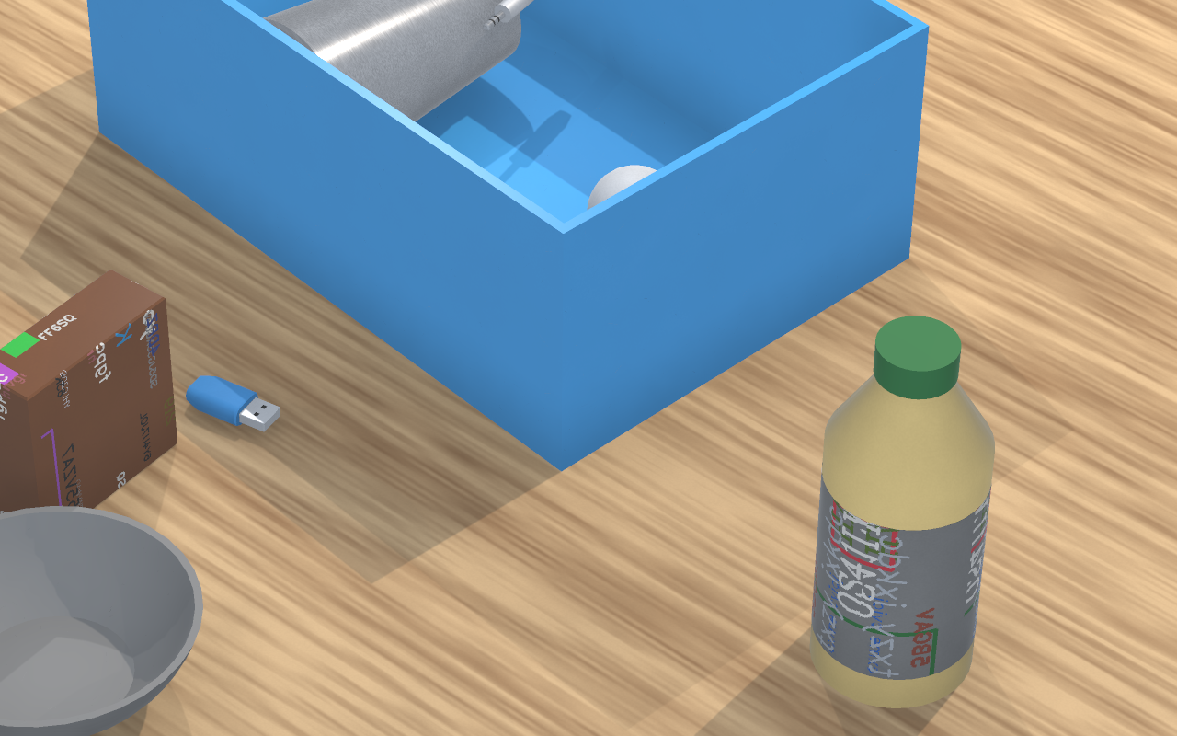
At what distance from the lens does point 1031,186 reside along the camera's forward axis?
161.5 cm

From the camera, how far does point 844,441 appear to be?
1.318 meters

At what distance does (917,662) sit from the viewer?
4.465ft

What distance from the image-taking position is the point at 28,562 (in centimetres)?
140.2

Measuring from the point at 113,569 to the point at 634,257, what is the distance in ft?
0.759

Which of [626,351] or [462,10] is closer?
[626,351]

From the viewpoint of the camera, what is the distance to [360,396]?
4.938ft

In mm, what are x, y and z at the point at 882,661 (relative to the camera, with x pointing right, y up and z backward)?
(107, -107, -1360)

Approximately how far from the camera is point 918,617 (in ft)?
4.414

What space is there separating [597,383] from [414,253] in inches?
3.62

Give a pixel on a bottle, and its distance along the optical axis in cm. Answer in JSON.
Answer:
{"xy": [902, 524], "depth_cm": 131.6}

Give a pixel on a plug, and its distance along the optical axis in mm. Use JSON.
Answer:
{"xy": [231, 403], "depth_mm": 1487}

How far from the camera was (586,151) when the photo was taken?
162.6cm

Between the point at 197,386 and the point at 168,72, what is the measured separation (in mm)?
151

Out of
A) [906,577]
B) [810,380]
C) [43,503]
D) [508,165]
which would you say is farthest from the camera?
[508,165]

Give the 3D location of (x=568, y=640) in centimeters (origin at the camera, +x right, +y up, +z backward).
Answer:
(-0.7, -10.2, -140.0)

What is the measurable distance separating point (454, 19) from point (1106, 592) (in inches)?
15.37

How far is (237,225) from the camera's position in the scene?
1581 millimetres

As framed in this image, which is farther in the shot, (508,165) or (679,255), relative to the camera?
(508,165)
